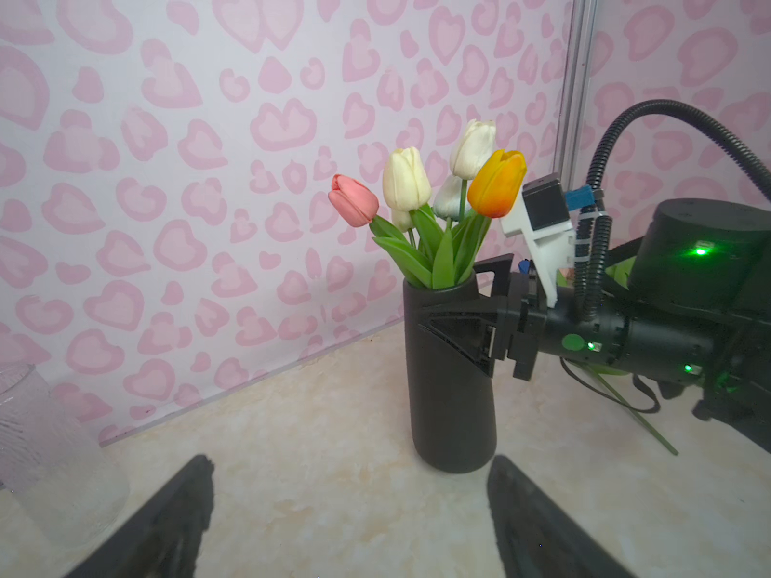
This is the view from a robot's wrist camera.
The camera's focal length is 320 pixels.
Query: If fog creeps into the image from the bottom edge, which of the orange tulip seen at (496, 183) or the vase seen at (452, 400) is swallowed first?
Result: the vase
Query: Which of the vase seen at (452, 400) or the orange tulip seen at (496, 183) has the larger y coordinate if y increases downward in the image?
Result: the vase
